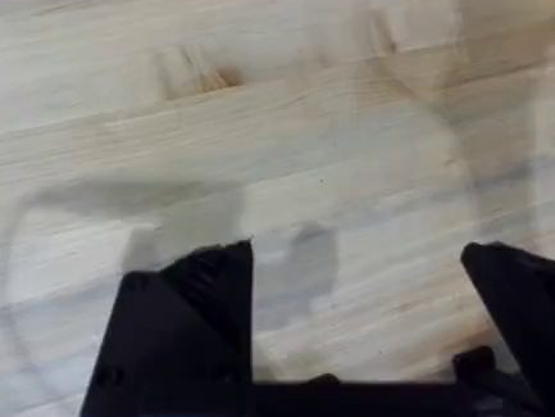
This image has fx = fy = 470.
Of the spot at 49,302 and the spot at 319,96, which sits deeper in the scene?
A. the spot at 49,302 B. the spot at 319,96

B

Work out how far the spot at 295,266 is from the camera's viewpoint.
A. 0.88 m B. 0.23 m C. 0.12 m D. 0.45 m

D

What depth would a depth sensor at the camera report for the spot at 196,5?
A. 0.42 m B. 0.71 m

A

Work out how far the spot at 13,184 is from the camera's viewpoint.
A. 0.23 m B. 0.38 m

B

Tell me the distance from the viewpoint to the spot at 209,221.
A. 0.20 m B. 0.92 m C. 0.42 m

C

Estimate how far from the lens the spot at 372,202 is.
A. 0.47 m B. 0.28 m

A

